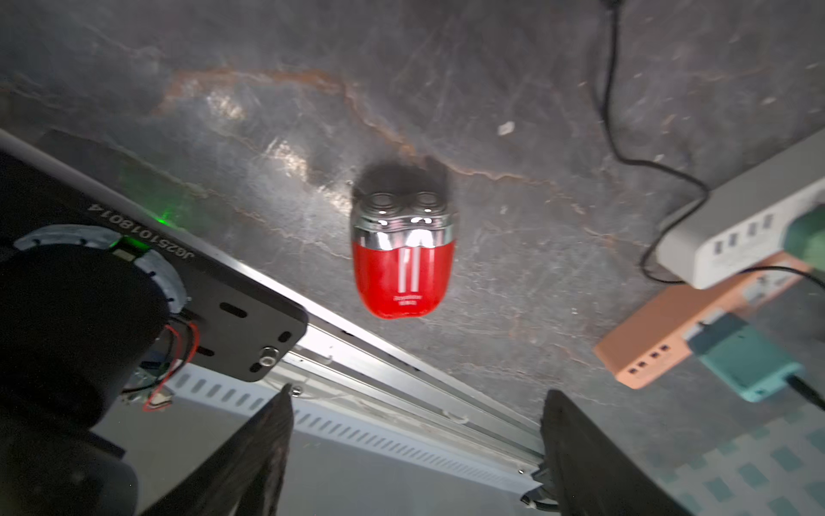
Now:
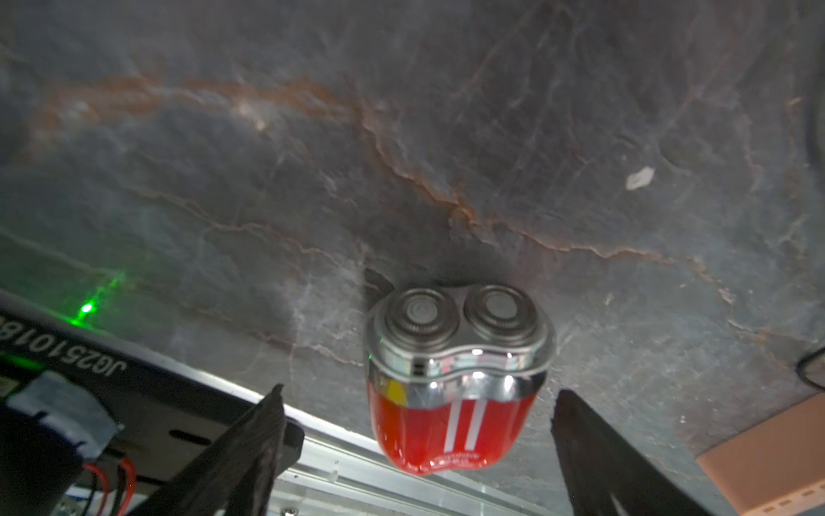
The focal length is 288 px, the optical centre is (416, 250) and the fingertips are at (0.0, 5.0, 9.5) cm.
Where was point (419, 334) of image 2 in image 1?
[380, 208]
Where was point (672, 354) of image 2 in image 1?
[554, 254]
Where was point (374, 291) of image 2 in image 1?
[354, 200]
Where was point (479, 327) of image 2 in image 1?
[415, 207]
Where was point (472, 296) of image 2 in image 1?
[412, 197]
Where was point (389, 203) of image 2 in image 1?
[362, 141]
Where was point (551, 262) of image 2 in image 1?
[462, 182]
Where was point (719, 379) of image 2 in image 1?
[591, 276]
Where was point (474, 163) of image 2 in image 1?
[409, 118]
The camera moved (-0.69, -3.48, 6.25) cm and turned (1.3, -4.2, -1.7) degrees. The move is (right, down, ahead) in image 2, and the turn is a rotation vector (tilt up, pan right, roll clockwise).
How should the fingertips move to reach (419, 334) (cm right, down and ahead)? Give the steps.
Match in image 1: (380, 208)
Lens distortion: small, but non-square pixels can throw off triangulation
Depth by eye ≈ 7.4 cm
Right of the camera ≈ 0.1 cm
Down from the camera ≈ 2.0 cm
From the fingertips = (right, down, depth) - fingertips = (0.1, 2.0, 7.4) - (0.0, 5.0, 9.5) = (0.1, -3.0, -2.1) cm
Between the fingers? no
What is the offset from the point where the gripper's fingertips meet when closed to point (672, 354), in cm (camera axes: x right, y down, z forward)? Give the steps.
Match in image 1: (554, 254)
Lens distortion: small
Corrected for the turn = (554, 254) rotated by (-1.3, 4.2, 1.7) degrees = (581, 265)
Parallax in x = 581 - 672 = -91 px
Pixels from centre = 581 - 416 = 165 px
Depth = (focal length · move right - pixels from centre · move ahead) / parallax = (288 · (-0.69) - 165 · 6.25) / (-91) = (-198.72 - 1031.25) / (-91) = -1229.97 / (-91) = 13.5 cm
Right of the camera ≈ 12.0 cm
Down from the camera ≈ 4.6 cm
From the fingertips = (right, down, depth) - fingertips = (12.0, 4.6, 13.5) - (0.0, 5.0, 9.5) = (12.0, -0.4, 4.0) cm
Between the fingers? no
